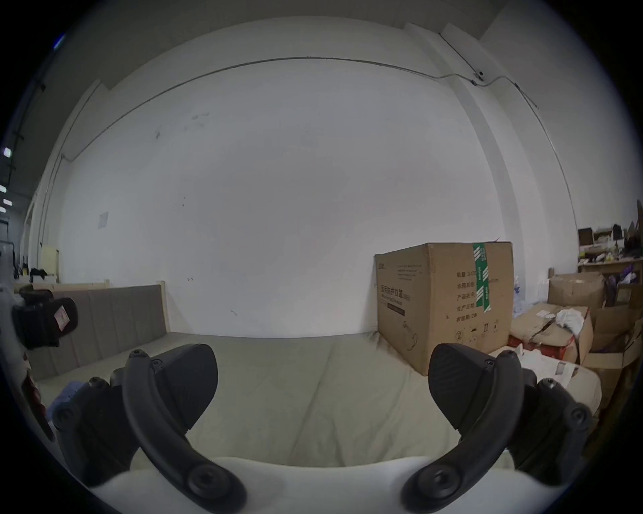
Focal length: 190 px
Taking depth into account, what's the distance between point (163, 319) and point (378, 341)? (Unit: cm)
approx. 145.2 centimetres

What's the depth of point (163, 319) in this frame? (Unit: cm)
approx. 100.9 centimetres

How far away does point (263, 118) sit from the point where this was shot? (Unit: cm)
approx. 121.8 centimetres

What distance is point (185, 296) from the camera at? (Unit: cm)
approx. 110.4 centimetres

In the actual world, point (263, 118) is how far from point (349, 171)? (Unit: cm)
approx. 84.5 centimetres

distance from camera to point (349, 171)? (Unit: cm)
approx. 121.2 centimetres

